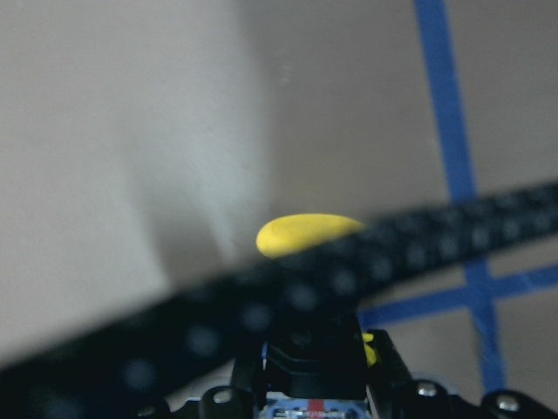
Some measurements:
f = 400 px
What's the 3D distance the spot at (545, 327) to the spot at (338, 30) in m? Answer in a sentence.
The real-world distance between the spot at (545, 327) and the spot at (338, 30) is approximately 0.139 metres.
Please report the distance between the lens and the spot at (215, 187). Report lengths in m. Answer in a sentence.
The spot at (215, 187) is at a depth of 0.154 metres.
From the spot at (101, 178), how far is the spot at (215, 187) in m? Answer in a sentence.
Taking depth into account, the spot at (101, 178) and the spot at (215, 187) are 0.045 metres apart.
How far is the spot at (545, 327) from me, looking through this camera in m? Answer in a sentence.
Along the camera's viewing axis, the spot at (545, 327) is 0.159 metres out.
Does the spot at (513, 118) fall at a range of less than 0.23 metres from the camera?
Yes.
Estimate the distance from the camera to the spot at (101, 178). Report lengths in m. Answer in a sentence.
The spot at (101, 178) lies at roughly 0.156 metres from the camera.
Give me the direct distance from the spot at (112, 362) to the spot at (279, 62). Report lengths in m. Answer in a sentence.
From the spot at (112, 362) to the spot at (279, 62) it is 0.114 metres.
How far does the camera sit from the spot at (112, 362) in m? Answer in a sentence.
The z-distance from the camera to the spot at (112, 362) is 0.128 metres.
